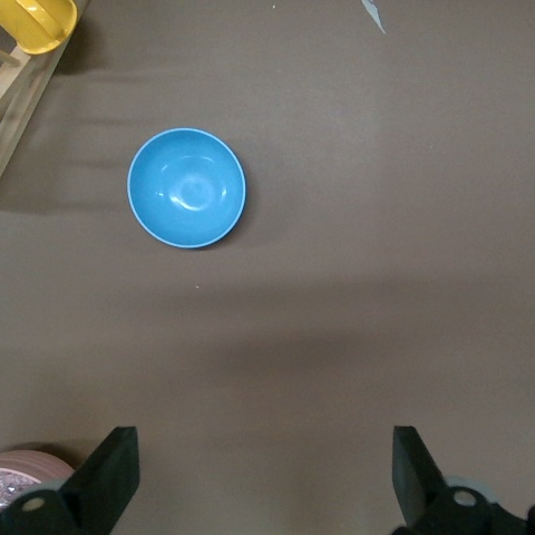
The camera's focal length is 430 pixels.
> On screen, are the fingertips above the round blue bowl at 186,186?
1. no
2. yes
1. no
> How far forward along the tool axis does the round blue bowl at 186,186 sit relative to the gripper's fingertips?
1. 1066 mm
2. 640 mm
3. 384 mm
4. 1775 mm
3. 384 mm
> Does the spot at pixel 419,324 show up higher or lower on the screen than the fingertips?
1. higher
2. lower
1. higher
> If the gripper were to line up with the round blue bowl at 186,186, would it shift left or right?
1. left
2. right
1. left
